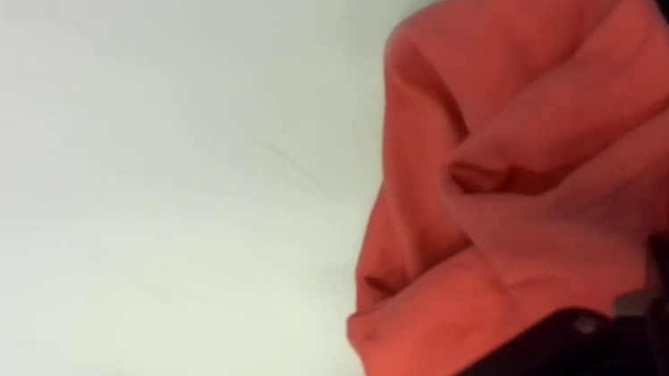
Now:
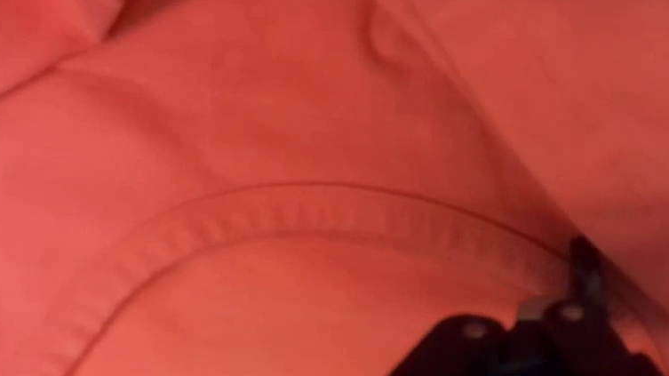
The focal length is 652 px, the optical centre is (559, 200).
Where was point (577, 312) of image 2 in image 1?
on the gripper
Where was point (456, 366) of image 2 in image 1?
on the gripper
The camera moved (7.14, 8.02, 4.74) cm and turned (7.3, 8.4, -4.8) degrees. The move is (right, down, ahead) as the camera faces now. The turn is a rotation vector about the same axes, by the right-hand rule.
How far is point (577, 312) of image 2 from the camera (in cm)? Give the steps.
Same point in image 1: it moves with the camera, so can't triangulate
Estimated depth ≈ 12.5 cm
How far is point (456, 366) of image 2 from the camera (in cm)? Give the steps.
Same point in image 1: it moves with the camera, so can't triangulate
Estimated depth ≈ 10.8 cm
